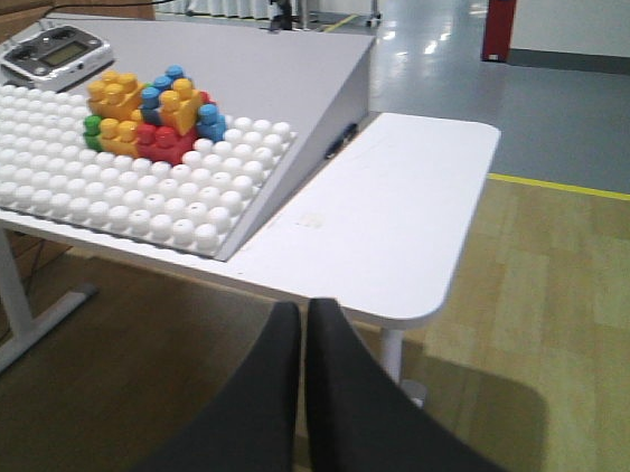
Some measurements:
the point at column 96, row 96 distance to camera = 0.769m
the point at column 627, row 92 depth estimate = 3.242m
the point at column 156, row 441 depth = 1.223m
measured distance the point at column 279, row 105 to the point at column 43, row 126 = 0.369m
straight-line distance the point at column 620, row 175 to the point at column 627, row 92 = 1.207m
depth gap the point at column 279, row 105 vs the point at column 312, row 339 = 0.751m
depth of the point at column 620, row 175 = 2.339m
